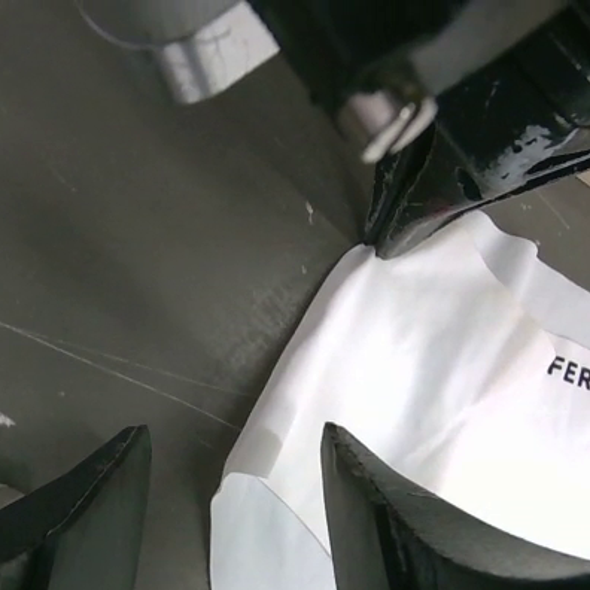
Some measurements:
1. How close are the fingertips to the white cloth at 464,358, distance-wise?
The distance from the fingertips to the white cloth at 464,358 is 10.0cm.
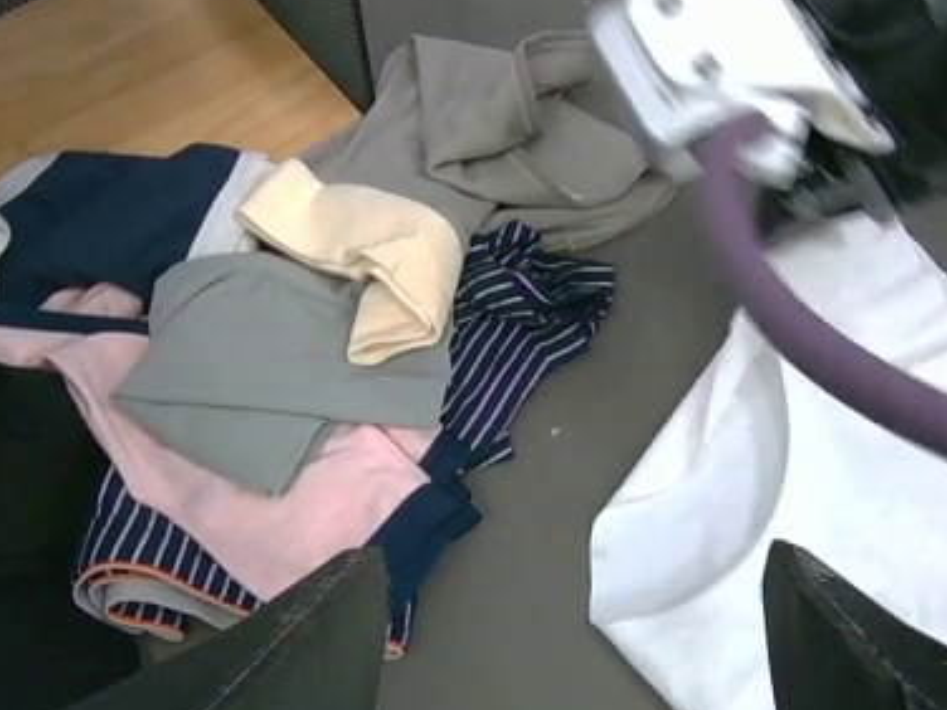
2. How close are the fingertips to the cloth at 240,381, distance-wise?
The distance from the fingertips to the cloth at 240,381 is 24.9cm.
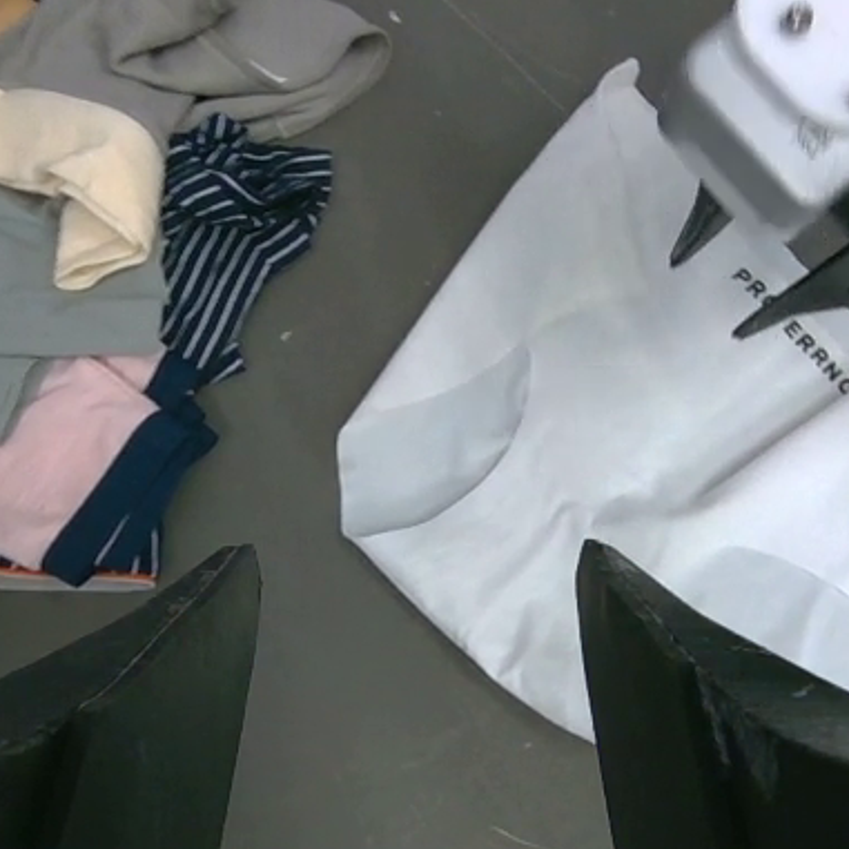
3. How close are the fingertips to the cloth at 821,489, distance-wise?
The distance from the fingertips to the cloth at 821,489 is 26.9cm.
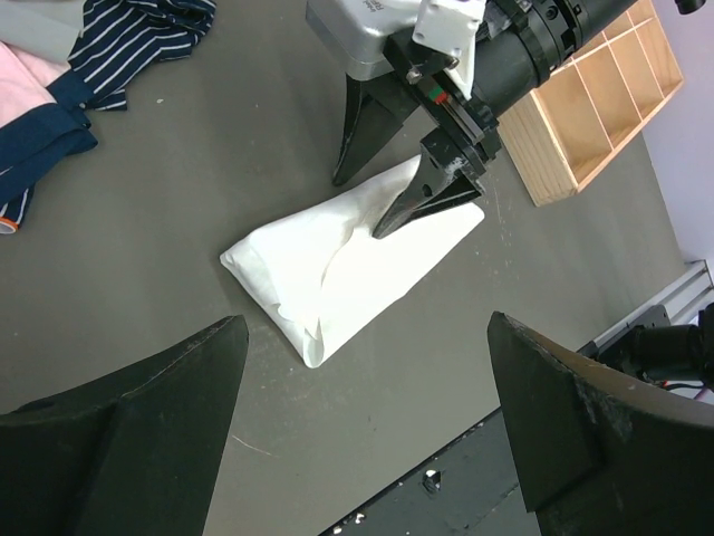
4. How close are the fingertips to the cloth at 314,267, distance-wise?
The distance from the fingertips to the cloth at 314,267 is 15.1cm.
